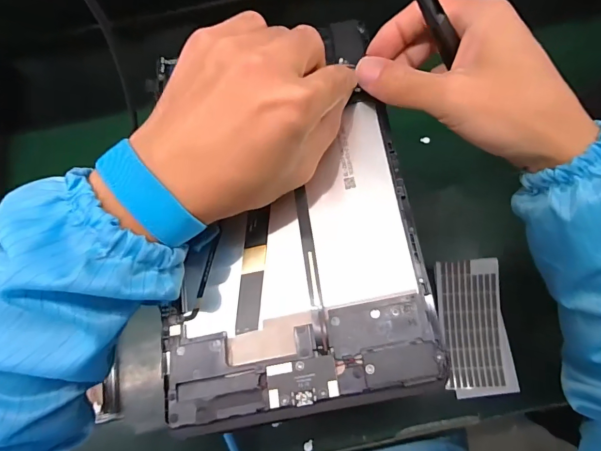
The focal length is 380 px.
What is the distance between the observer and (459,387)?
0.405 metres

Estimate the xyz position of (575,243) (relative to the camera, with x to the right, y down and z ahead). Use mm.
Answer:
(153, 10, 193)

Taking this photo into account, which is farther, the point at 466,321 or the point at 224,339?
the point at 466,321

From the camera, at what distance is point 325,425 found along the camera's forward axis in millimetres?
421

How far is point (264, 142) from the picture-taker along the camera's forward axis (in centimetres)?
17.8

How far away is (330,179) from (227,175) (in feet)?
0.286

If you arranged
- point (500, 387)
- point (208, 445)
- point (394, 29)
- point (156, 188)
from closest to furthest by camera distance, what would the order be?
point (156, 188) → point (394, 29) → point (500, 387) → point (208, 445)

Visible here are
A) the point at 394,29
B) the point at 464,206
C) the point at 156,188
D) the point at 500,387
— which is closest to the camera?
the point at 156,188

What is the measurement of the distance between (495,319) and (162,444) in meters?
0.399

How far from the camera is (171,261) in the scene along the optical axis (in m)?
0.198

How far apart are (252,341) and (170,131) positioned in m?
0.114

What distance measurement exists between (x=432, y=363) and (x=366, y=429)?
275 mm

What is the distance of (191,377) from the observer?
20.9 cm

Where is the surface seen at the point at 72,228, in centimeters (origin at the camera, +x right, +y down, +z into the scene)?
(-10.0, 0.2, 18.6)

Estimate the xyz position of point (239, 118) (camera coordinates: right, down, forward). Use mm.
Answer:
(-25, -47, 175)

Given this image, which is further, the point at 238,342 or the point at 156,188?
the point at 238,342

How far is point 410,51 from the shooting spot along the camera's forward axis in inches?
9.63

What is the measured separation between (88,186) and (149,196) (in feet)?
0.096

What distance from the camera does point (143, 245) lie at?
0.611ft

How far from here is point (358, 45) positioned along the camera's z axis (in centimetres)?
26.5

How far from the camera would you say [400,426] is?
0.408 metres

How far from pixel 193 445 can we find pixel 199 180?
37.8 cm

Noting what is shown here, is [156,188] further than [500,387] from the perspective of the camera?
No
